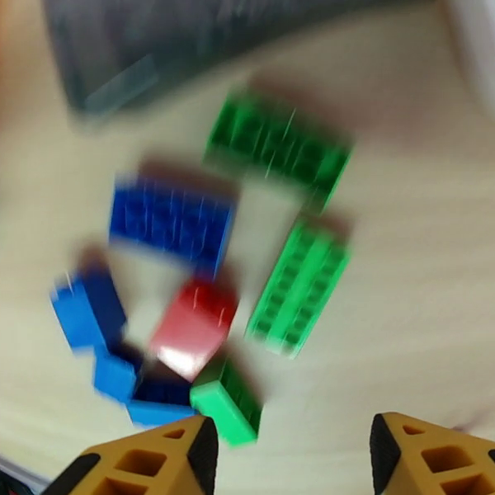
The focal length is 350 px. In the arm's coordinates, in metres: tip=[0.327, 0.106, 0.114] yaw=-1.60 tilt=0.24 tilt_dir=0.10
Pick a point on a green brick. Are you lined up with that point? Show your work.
Green brick: at (311, 263)
Where the gripper would land: (298, 315)
Error right in the image ~ 0.006 m
Error up in the image ~ 0.027 m
Image right, in the arm's axes = (cos(yaw), sin(yaw)) = (cos(-1.60), sin(-1.60)) = (-0.029, -1.000)
Image up, in the arm's axes = (-sin(yaw), cos(yaw)) = (1.000, -0.029)
Move = error right * image right + error up * image up = 0.006 * (-0.029, -1.000) + 0.027 * (1.000, -0.029) = (0.027, -0.007) m
Target = tip + move = (0.327, 0.106) + (0.027, -0.007) = (0.354, 0.099) m
Length of the move = sqrt(0.027**2 + (-0.007)**2) = 0.028 m
Lined up (within 0.02 m)? 0.028 >= 0.02, so no
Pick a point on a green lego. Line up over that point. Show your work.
Green lego: at (265, 136)
Where the gripper would land: (298, 315)
Error right in the image ~ -0.015 m
Error up in the image ~ 0.088 m
Image right, in the arm's axes = (cos(yaw), sin(yaw)) = (cos(-1.60), sin(-1.60)) = (-0.029, -1.000)
Image up, in the arm's axes = (-sin(yaw), cos(yaw)) = (1.000, -0.029)
Move = error right * image right + error up * image up = -0.015 * (-0.029, -1.000) + 0.088 * (1.000, -0.029) = (0.088, 0.012) m
Target = tip + move = (0.327, 0.106) + (0.088, 0.012) = (0.415, 0.118) m
Length of the move = sqrt(0.088**2 + 0.012**2) = 0.089 m
Already lined up (within 0.02 m)? 0.089 >= 0.02, so no
